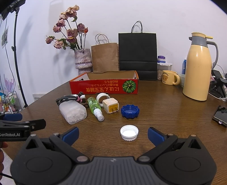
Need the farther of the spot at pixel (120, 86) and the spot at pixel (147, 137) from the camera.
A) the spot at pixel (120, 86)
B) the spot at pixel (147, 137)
A) the spot at pixel (120, 86)
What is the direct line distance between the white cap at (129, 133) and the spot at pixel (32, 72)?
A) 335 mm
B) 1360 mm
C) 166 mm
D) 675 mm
B) 1360 mm
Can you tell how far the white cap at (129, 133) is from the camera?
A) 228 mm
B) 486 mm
A) 228 mm
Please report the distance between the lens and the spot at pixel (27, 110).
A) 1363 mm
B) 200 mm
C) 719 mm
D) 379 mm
D) 379 mm
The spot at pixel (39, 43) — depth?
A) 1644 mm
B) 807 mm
B) 807 mm
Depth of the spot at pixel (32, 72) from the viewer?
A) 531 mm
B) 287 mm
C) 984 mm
C) 984 mm
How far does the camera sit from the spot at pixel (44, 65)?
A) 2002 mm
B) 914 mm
B) 914 mm
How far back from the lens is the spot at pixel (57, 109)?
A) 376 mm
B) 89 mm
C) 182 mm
A) 376 mm
